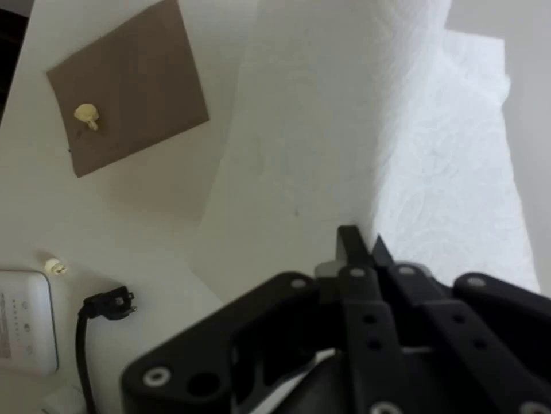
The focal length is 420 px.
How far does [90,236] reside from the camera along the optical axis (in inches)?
16.16

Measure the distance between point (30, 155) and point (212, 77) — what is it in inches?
9.62

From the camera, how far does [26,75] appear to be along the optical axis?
1.429ft

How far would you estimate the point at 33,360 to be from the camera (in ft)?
1.505

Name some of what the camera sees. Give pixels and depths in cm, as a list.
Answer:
- white box (14, 322): 47.0 cm
- brown square (138, 86): 36.2 cm
- black plug (110, 303): 38.0 cm

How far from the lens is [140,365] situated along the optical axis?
0.292ft

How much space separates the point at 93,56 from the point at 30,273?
0.241 m

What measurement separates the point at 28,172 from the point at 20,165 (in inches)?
0.62

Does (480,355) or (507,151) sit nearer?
(480,355)

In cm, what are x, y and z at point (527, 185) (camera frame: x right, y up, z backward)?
(14.1, 1.2, -23.4)

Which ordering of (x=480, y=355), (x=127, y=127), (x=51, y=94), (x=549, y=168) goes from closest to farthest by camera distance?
(x=480, y=355), (x=549, y=168), (x=127, y=127), (x=51, y=94)

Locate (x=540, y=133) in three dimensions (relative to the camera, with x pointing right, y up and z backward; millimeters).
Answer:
(144, 40, -229)

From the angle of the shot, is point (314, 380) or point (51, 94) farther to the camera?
point (51, 94)

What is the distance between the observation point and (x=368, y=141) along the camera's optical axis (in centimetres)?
16.0

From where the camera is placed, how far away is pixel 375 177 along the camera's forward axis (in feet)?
0.526

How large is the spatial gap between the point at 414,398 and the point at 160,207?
1.043ft

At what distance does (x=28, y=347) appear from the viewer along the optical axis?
46.1cm

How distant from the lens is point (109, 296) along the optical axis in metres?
0.381
